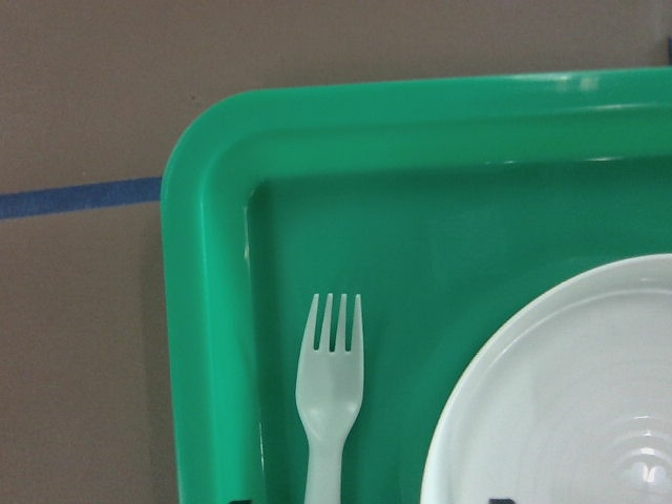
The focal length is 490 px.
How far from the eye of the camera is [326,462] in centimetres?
18.8

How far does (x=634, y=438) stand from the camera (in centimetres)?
19.0

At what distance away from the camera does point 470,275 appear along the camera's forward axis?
0.640 ft

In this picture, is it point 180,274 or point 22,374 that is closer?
point 180,274

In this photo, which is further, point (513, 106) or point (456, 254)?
point (456, 254)

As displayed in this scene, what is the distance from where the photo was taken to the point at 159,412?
193 mm

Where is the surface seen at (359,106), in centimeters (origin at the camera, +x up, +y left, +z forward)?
(5.0, -0.8, 16.4)

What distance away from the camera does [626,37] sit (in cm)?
20.0

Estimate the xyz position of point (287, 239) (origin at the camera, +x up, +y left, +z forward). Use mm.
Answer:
(6, 19, 193)

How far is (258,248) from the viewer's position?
0.192 meters

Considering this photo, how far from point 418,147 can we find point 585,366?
0.107 meters

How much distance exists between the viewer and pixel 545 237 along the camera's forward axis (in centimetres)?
19.6

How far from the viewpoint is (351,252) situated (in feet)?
0.635

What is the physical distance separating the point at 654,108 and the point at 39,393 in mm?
251

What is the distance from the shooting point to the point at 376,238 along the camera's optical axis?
194 millimetres

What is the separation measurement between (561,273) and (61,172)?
203mm

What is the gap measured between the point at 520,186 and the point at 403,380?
0.297 feet

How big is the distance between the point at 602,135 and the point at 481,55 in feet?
0.187

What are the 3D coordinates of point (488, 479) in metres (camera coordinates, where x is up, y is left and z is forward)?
(-0.086, -0.059, 0.188)

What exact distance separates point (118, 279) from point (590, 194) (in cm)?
19.2

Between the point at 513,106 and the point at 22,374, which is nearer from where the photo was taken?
the point at 513,106
